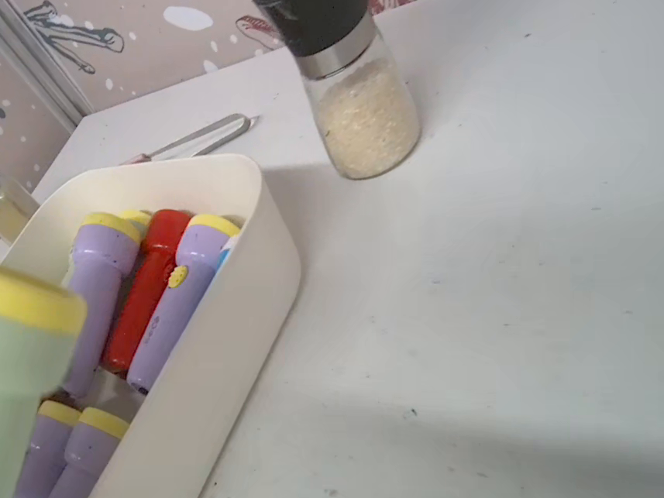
Compared to the spot at <53, 301>, how much farther from the lens is the spot at <90, 1>? Reply in plain English.

By about 20.2 in.

Compared to the cream tray at pixel <188, 432>, how much farther from the lens is the spot at <119, 105>? Reply in plain English.

By about 18.0 in.

Compared to the spot at <162, 291>, how much farther from the lens is the spot at <519, 34>? Reply in plain English.

By about 2.7 in.

Work out how far the spot at <417, 203> is from the camera's viewpoint. Reply in plain English.

About 13.8 in.

Tell me the distance from the camera to the spot at <153, 343>. Reply in plain English.

Roughly 12.1 in.

How much is the distance from the cream tray at pixel <188, 432> to the spot at <153, 343>? Reply in plain English.

Close to 3.1 in.

